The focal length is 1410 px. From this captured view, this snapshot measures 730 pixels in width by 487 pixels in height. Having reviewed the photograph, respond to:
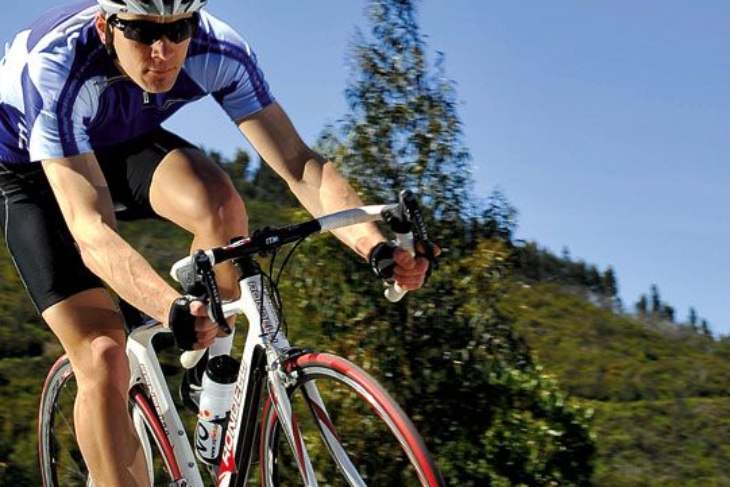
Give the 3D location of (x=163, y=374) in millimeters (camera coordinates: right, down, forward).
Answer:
(-663, 433, 4682)

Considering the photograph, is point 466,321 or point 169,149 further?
point 466,321

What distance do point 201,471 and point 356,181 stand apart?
921 inches

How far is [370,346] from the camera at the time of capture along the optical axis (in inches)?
1032

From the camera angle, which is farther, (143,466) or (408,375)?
(408,375)

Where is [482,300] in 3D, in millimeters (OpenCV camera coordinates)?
(2180, 1052, 26100)

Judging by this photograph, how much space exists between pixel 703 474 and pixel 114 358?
72.6 m

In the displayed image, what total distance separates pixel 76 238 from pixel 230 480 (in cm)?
81

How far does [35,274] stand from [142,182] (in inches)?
17.3

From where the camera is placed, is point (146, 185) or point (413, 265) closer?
point (413, 265)

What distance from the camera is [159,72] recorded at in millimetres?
4073

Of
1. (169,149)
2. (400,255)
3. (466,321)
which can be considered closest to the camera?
(400,255)

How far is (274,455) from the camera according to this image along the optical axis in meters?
3.96

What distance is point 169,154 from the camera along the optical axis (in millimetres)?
4488

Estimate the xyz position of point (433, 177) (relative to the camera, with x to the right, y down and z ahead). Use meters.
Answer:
(1.33, -1.28, 27.27)

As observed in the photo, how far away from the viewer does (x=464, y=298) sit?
2624 cm

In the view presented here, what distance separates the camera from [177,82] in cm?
435

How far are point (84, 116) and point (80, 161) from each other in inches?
6.8

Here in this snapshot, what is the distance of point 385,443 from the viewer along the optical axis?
3.73 meters

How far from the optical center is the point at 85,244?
12.9ft

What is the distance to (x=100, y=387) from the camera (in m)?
4.36

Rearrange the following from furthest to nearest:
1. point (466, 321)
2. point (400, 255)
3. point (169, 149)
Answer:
point (466, 321), point (169, 149), point (400, 255)

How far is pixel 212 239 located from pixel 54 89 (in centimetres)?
64
